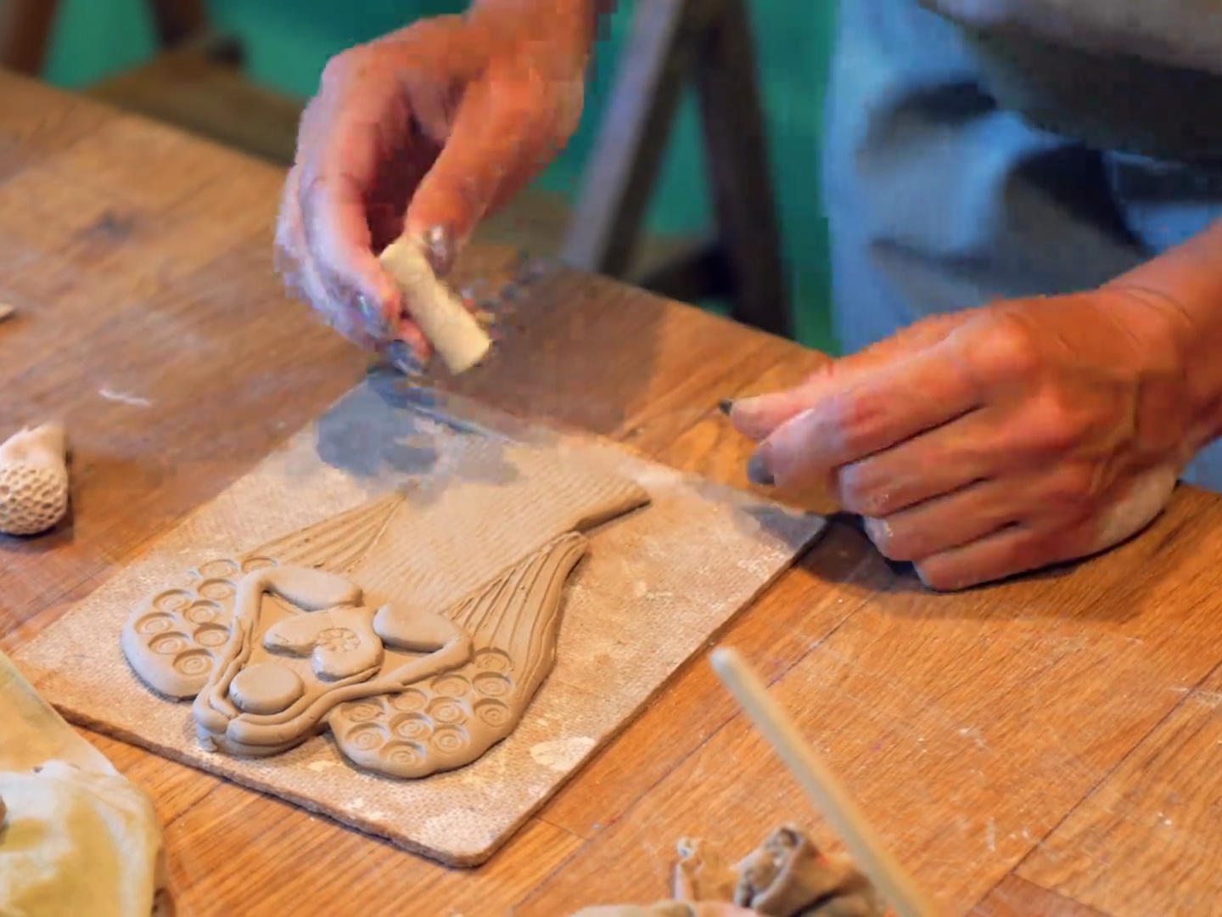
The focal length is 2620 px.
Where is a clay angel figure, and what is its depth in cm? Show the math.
Location: (382, 621)
Edge pixels: (162, 694), (646, 498)
Size in pixels = sqrt((646 - 162)^2 + (694 - 498)^2) = 522 px
True size ≈ 14.9 cm
Depth = focal length * true size / size in pixels = 2620 * 14.9 / 522 = 74.8 cm
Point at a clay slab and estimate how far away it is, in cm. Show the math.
Location: (596, 648)
Edge pixels: (22, 667), (817, 531)
Size in pixels = sqrt((817 - 22)^2 + (667 - 531)^2) = 807 px
True size ≈ 23.4 cm
Depth = focal length * true size / size in pixels = 2620 * 23.4 / 807 = 76.0 cm
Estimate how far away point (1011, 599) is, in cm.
76.2
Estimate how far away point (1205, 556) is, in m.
0.773
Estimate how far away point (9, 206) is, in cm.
95.0
